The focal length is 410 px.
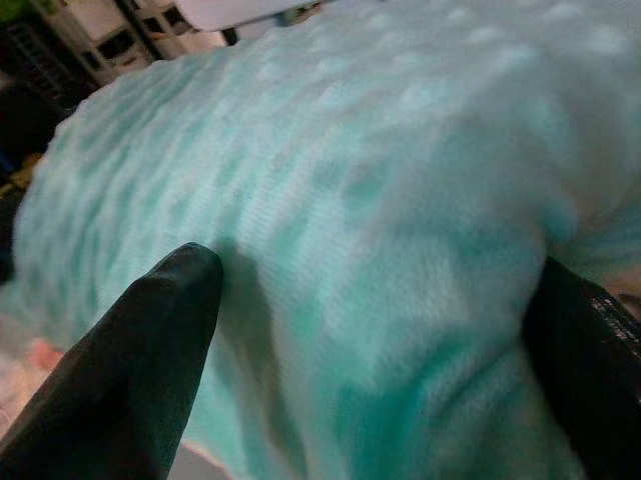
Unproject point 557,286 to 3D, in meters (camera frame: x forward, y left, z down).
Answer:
(0.075, -0.043, 0.009)

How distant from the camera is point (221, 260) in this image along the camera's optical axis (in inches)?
4.03

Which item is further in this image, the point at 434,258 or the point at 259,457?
the point at 259,457

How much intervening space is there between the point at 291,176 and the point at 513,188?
0.047 metres

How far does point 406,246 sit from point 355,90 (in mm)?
55

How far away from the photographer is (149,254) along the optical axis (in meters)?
0.120

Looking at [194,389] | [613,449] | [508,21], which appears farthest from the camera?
[508,21]

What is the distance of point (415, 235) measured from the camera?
70 millimetres

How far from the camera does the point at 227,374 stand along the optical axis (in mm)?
100

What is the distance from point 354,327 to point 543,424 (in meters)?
0.038

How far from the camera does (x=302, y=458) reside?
8.0cm

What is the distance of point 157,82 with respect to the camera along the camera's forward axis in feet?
0.628

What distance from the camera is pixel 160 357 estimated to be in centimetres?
6.8

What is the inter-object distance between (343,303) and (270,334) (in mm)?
25

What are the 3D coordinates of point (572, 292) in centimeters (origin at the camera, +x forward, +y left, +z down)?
(7.3, -4.5, 1.0)

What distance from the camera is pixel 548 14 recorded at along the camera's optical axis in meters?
0.109

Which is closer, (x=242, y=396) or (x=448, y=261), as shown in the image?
(x=448, y=261)

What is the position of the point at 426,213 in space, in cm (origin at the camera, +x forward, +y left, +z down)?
(7.1, -1.8, -0.4)

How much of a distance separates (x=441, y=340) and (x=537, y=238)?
29 millimetres

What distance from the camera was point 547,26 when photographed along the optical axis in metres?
0.104

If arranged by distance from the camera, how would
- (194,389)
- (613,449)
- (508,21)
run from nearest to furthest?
(613,449)
(194,389)
(508,21)

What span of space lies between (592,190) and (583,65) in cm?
2.9

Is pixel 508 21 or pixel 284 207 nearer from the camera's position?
pixel 284 207
